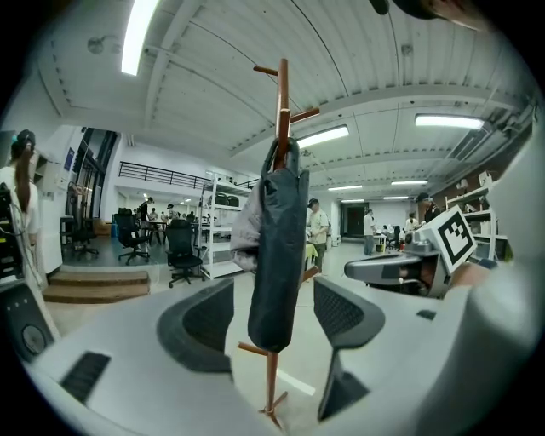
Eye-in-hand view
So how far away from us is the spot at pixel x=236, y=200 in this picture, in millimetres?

Approximately 2531 mm.

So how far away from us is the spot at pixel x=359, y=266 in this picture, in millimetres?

Approximately 146 mm.

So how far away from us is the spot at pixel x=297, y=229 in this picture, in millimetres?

Approximately 157 mm.

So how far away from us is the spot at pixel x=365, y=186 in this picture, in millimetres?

Approximately 4176 mm.

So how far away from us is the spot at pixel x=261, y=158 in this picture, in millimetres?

Approximately 3229 mm.

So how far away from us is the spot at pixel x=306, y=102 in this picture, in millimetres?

Approximately 1399 mm.

